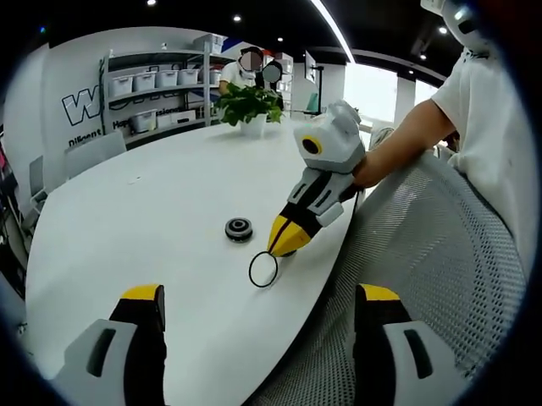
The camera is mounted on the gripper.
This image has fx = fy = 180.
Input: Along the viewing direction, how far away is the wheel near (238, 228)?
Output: 27.0 centimeters
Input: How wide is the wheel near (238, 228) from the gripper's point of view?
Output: 4.4 centimeters
